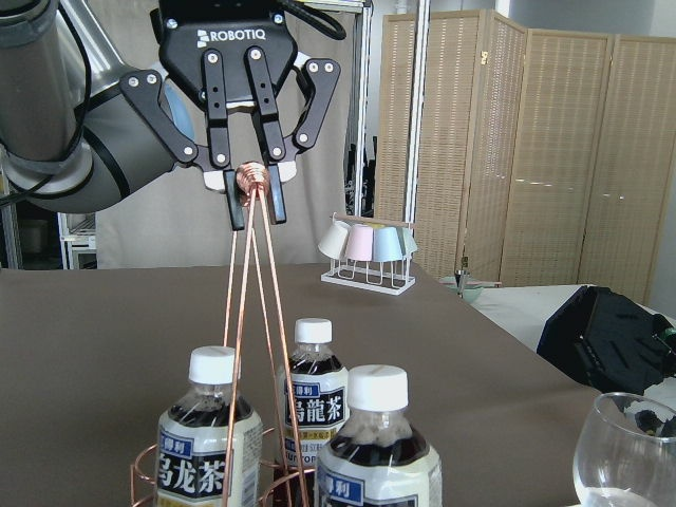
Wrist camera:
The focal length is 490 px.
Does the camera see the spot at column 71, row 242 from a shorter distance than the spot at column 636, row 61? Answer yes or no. yes
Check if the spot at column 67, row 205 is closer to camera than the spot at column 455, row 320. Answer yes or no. yes
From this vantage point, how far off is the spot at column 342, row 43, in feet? The spot at column 342, row 43 sits about 6.4 ft away.
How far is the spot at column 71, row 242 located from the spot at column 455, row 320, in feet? About 5.0 ft.
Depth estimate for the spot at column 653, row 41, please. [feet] About 7.1 ft.
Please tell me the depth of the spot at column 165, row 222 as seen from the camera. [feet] About 6.4 ft.
